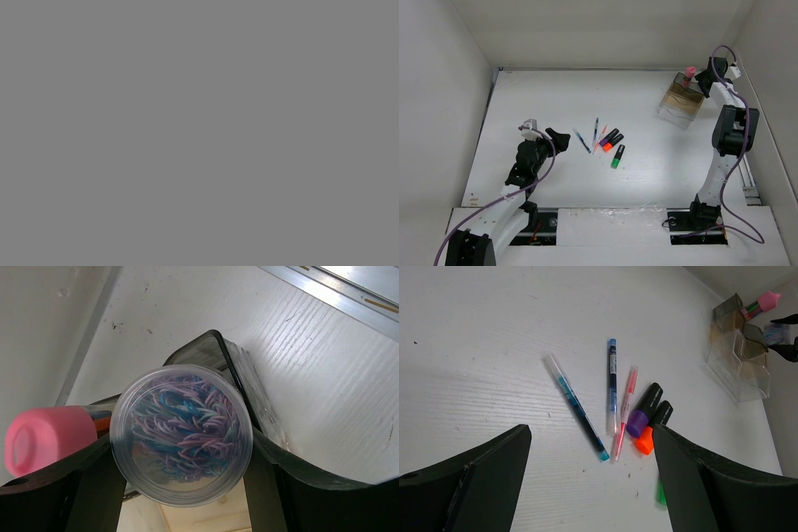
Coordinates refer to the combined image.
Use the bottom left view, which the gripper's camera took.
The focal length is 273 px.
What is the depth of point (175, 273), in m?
0.25
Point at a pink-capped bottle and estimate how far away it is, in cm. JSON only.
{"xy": [49, 436], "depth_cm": 14.4}
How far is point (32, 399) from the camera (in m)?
0.32
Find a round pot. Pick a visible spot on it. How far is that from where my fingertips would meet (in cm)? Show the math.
Where the fingertips would meet: pixel (185, 428), depth: about 14.9 cm
Round pot: pixel (180, 432), depth: about 11.6 cm
Ahead = object depth - fingertip depth = 11.6 - 14.9 = -3.3 cm
Right of the fingertips: about -0.1 cm
Down from the fingertips: about -0.3 cm
Straight-line distance = sqrt(ahead^2 + right^2 + down^2) = sqrt((-3.3)^2 + (-0.1)^2 + (-0.3)^2) = 3.3 cm
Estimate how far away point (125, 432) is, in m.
0.12
